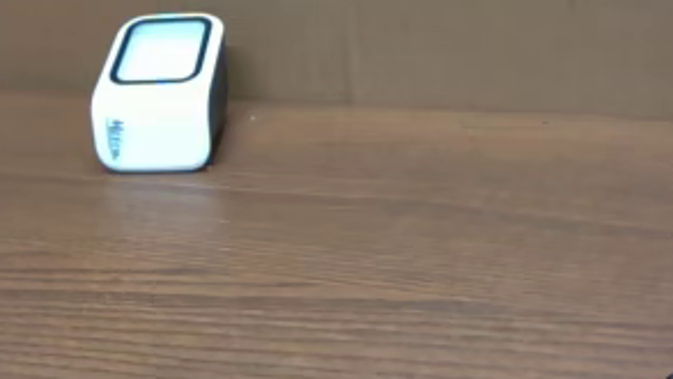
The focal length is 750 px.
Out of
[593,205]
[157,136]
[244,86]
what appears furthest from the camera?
[244,86]

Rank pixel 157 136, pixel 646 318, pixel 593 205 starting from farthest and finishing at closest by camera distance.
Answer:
1. pixel 157 136
2. pixel 593 205
3. pixel 646 318

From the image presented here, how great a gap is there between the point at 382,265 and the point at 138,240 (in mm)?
160

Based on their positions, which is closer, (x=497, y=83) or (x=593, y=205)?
(x=593, y=205)

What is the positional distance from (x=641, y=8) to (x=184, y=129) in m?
0.357

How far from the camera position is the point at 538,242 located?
464 millimetres

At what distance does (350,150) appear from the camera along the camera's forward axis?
587mm

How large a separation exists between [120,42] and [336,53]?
185mm

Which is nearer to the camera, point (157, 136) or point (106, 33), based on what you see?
point (157, 136)

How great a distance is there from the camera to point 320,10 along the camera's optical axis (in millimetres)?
632

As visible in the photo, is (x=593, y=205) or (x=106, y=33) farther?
(x=106, y=33)

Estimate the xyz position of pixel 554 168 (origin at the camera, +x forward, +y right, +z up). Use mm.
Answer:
(546, 156, 16)

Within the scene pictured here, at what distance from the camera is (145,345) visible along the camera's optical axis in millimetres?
395

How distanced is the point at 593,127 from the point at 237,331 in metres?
0.348

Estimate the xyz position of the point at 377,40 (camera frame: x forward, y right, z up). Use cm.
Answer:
(63.2, 3.5, 12.8)

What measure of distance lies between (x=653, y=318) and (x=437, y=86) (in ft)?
0.969

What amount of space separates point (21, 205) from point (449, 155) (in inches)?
12.54

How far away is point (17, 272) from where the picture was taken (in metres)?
0.459

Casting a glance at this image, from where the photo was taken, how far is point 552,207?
0.498 metres

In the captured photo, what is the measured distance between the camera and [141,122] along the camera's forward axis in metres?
0.544

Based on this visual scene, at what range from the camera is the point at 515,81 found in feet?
2.036

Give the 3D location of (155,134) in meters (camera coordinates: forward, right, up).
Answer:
(0.547, -0.135, 0.041)

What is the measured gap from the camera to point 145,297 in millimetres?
433
